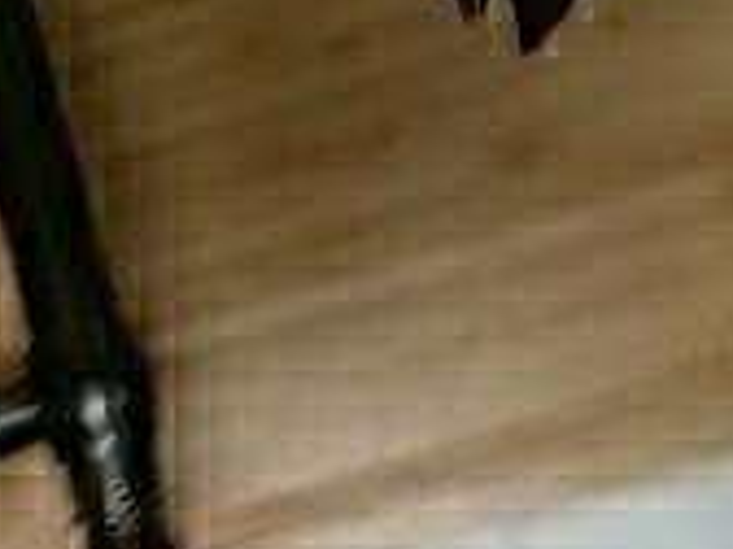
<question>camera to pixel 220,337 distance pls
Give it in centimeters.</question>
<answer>38.2 centimeters</answer>
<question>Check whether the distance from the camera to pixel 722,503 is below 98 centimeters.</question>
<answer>Yes</answer>
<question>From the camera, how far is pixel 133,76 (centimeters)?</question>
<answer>38.8 centimeters</answer>
